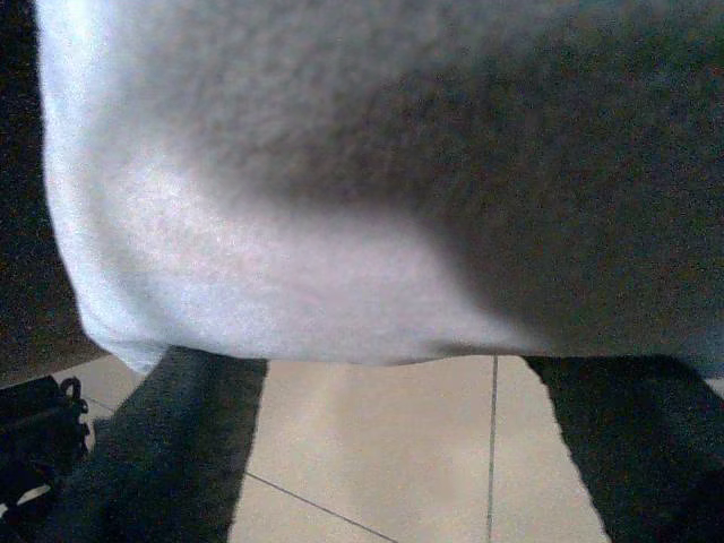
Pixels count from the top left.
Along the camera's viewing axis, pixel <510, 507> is 37 centimetres out.
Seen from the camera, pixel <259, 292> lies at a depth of 6 centimetres.
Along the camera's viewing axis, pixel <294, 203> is 5 centimetres out.
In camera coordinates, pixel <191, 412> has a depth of 7 centimetres.
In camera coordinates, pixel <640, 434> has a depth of 6 centimetres.
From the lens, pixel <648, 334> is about 6 centimetres away.
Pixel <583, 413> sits 8 centimetres from the camera.
